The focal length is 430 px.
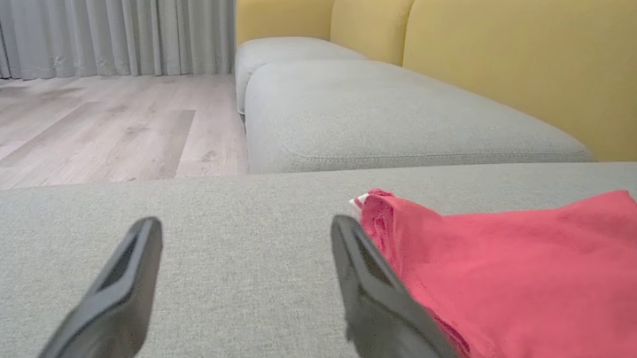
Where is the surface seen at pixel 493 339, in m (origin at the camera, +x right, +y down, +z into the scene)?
(0.082, 0.077, 0.218)

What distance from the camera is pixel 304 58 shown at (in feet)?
5.783

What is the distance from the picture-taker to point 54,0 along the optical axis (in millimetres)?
3200

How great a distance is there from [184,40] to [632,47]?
3.296 metres

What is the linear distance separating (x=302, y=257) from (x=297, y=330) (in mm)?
73

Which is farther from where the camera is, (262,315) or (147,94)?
(147,94)

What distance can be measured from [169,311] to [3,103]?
2.966 meters

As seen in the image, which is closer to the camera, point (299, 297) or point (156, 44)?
point (299, 297)

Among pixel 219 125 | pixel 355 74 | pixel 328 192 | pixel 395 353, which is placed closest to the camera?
pixel 395 353

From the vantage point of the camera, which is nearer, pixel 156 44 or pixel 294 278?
pixel 294 278

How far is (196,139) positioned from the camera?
1857 mm

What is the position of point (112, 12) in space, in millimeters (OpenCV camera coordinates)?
(-1668, -1363, 3322)

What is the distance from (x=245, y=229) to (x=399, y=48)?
158.3 centimetres

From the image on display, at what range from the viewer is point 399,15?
69.48 inches

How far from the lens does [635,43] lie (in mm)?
788

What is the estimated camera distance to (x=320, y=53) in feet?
6.134

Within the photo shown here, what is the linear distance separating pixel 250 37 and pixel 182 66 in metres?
1.048

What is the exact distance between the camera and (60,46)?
3.316 m

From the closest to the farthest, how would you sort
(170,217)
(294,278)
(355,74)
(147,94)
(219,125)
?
(294,278) → (170,217) → (355,74) → (219,125) → (147,94)

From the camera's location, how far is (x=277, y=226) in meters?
0.363

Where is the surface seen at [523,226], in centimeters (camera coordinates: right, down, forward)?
(13.4, 3.2, 31.0)

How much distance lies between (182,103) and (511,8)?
1.906m

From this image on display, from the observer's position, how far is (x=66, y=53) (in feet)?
10.970
